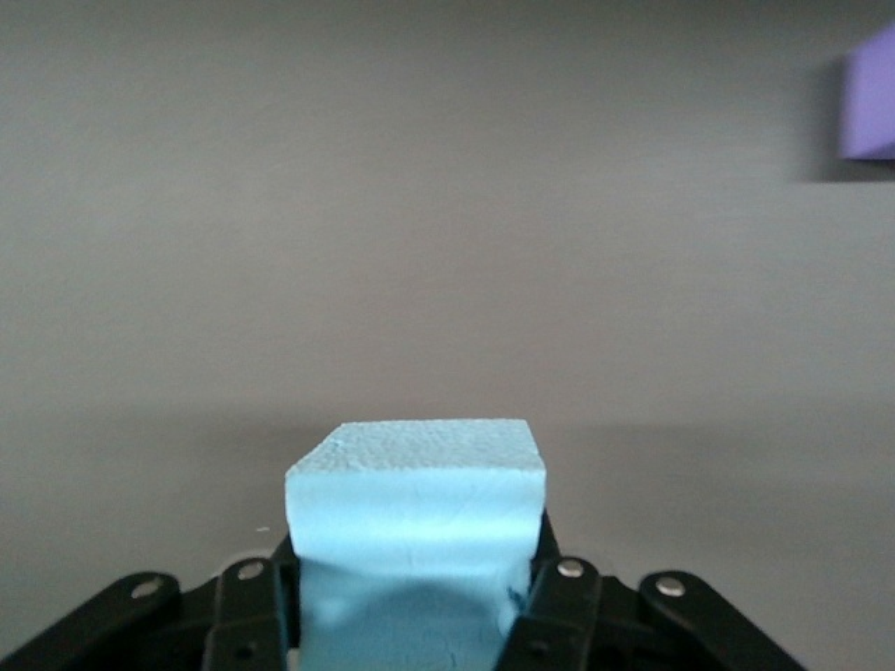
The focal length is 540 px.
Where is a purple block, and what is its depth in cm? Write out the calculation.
Pixel: (869, 105)
Edge pixels: (867, 41), (867, 158)
Apparent size = 158 - 41 = 117 px
Real size ≈ 6.2 cm
Distance from the camera = focal length × real size / apparent size = 540 × 6.2 / 117 = 28.6 cm
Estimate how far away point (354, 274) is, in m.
0.33
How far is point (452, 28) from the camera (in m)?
0.32
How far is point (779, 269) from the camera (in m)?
0.32
